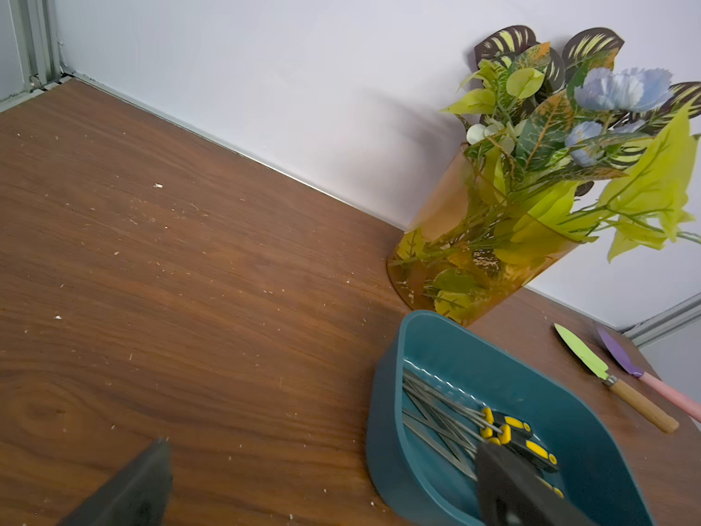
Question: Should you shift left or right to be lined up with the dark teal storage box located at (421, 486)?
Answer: Right.

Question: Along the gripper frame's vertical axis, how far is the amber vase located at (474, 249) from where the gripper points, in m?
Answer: Down 0.051m.

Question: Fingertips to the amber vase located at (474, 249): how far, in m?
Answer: 0.320m.

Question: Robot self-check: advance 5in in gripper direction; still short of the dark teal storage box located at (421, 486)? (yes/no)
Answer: No.

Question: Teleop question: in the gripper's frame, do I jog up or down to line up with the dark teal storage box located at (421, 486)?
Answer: Down.

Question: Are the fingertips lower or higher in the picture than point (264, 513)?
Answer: Higher.

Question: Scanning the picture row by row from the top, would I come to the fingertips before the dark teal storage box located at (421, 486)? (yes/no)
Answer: Yes.

